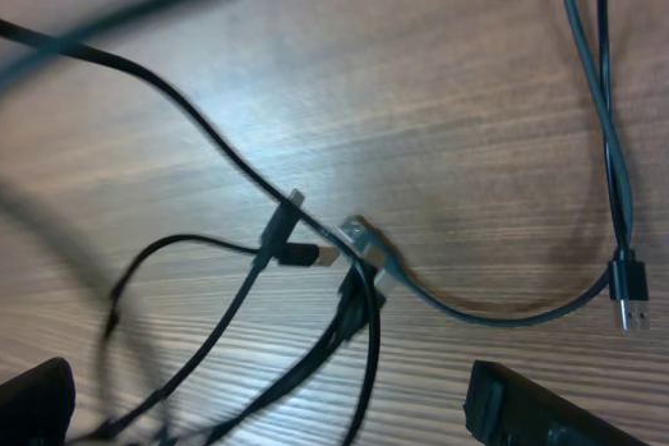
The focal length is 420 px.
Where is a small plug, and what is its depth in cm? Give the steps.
Location: (627, 269)
Endpoints: (626, 250), (630, 329)
Apparent size = √((630 - 626)² + (329 - 250)²) = 79 px
Actual size ≈ 3.8 cm
Distance = focal length · actual size / apparent size = 420 · 3.8 / 79 = 20.2 cm
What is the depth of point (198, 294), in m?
0.33
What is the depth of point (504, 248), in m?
0.22
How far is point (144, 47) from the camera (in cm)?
32.6
